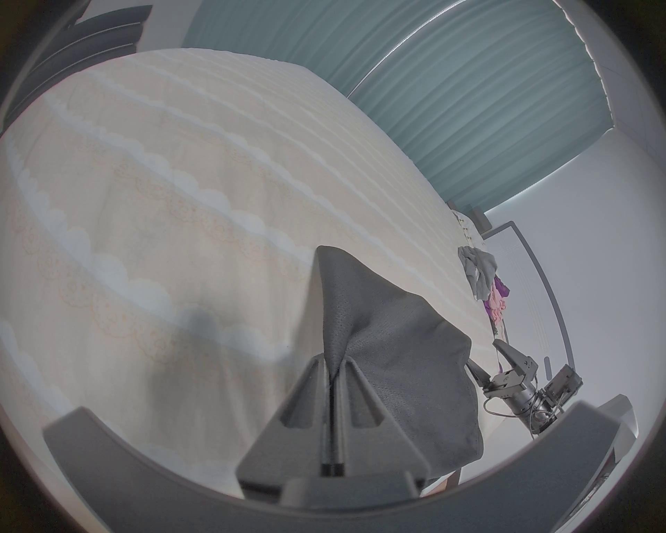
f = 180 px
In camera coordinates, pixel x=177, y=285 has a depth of 7.4 centimeters.
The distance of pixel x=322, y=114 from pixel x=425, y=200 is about 47.3 centimeters.
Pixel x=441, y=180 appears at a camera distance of 139.4 centimeters.
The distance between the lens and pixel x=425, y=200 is 60.9 centimeters.
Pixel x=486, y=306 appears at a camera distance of 65.8 centimeters.
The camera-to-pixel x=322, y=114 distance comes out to 33.6 centimeters.
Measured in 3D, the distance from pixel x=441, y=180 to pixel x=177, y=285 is 188.4 centimeters.
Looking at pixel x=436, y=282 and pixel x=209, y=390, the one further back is pixel x=436, y=282.
